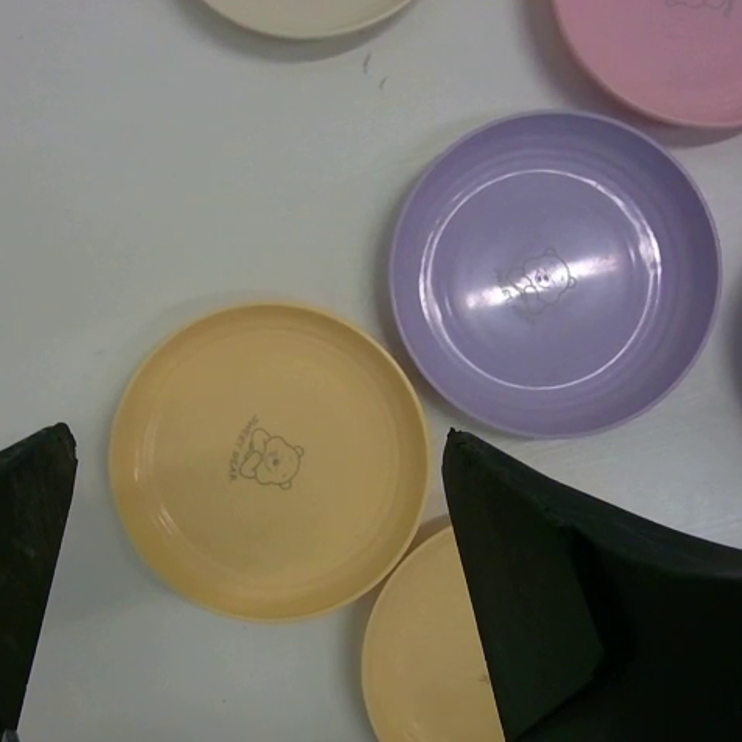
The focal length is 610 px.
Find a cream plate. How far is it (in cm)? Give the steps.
Pixel: (270, 449)
Edges: (109, 462), (427, 462)
Size in the image = 427 − 109 = 318 px
Physical size ≈ 19.9 cm
Distance from the camera = focal length × physical size ÷ size in the image = 610 × 19.9 ÷ 318 = 38.2 cm
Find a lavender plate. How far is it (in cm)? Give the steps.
Pixel: (557, 265)
Edges: (390, 275), (719, 275)
Size in the image = 719 − 390 = 329 px
Physical size ≈ 19.9 cm
Distance from the camera = focal length × physical size ÷ size in the image = 610 × 19.9 ÷ 329 = 36.9 cm
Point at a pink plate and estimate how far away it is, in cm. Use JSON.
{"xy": [696, 60], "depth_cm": 38.2}
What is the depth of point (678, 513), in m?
0.385
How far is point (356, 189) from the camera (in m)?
0.395
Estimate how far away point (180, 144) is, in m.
0.400
